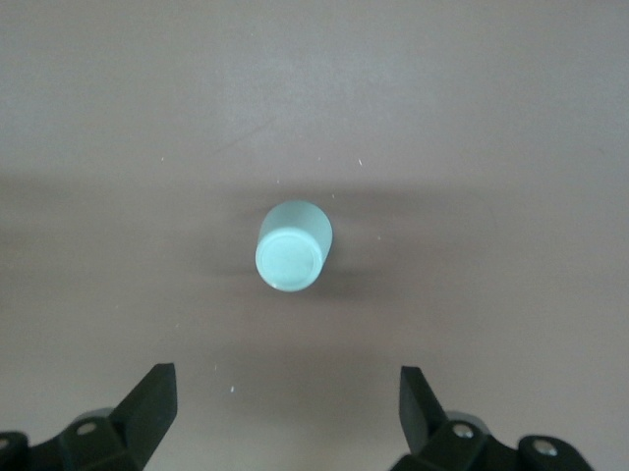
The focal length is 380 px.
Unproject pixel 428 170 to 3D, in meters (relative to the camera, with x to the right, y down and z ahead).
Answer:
(0.109, -0.066, 0.373)

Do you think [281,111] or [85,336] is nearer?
[281,111]

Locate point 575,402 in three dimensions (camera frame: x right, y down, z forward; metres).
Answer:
(0.297, 0.191, 0.433)

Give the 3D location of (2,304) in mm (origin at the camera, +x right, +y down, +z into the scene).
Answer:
(-353, 76, 423)

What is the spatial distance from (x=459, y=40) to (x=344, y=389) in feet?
1.245

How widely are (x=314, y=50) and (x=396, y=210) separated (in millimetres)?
171

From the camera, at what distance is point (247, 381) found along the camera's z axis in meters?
0.438

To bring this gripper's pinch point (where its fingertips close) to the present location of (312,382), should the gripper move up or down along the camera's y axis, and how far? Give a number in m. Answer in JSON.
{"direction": "down", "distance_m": 0.107}

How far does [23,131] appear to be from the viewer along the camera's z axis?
1.229ft

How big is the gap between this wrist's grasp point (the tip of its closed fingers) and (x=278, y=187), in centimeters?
24.5

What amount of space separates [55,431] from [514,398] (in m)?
0.552

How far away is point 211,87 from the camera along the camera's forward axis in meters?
0.360

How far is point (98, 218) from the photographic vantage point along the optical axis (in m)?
0.395

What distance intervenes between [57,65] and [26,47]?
0.031 m

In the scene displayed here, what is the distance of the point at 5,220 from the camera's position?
0.398 metres

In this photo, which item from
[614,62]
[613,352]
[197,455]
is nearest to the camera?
[614,62]

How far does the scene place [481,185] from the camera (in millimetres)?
375

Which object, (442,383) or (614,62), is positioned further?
(442,383)

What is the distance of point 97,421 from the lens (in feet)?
0.377

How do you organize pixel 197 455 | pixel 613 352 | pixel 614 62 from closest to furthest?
pixel 614 62 < pixel 613 352 < pixel 197 455

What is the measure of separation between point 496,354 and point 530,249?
124 mm

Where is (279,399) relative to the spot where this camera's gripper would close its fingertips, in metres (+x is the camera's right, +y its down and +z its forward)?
(-0.033, 0.131, 0.279)

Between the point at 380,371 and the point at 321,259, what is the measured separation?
18.5 cm

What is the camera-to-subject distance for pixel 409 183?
1.237 feet

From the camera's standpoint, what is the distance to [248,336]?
42.3 centimetres

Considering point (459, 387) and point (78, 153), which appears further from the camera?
point (459, 387)

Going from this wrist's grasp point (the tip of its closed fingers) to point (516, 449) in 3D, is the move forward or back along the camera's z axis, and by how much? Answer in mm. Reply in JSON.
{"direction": "back", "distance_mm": 60}
